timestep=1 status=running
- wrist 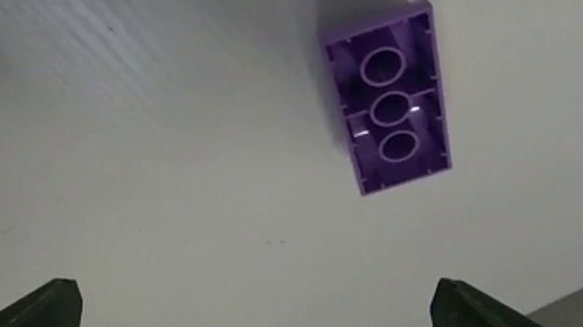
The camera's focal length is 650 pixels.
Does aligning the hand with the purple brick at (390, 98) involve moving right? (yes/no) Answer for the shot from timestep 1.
Yes
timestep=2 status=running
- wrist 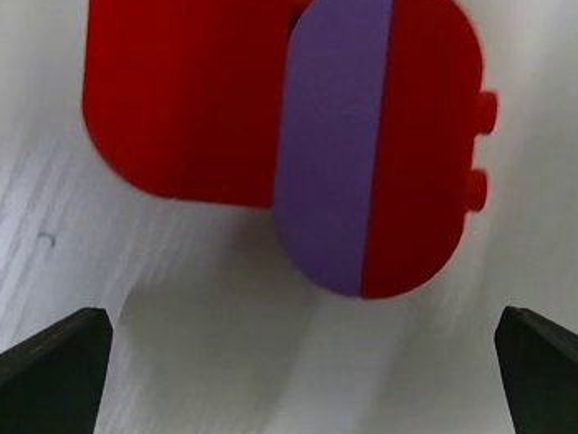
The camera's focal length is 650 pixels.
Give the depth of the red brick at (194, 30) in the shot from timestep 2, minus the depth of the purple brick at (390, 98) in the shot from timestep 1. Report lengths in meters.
-0.073
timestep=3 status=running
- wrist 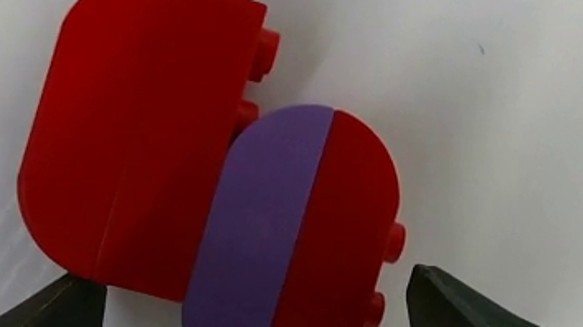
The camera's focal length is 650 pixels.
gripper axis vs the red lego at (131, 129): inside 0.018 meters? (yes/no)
No
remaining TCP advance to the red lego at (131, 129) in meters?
0.013
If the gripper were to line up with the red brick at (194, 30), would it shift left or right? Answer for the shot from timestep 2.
left
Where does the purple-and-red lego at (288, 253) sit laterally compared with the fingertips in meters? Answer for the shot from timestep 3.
0.007 to the right
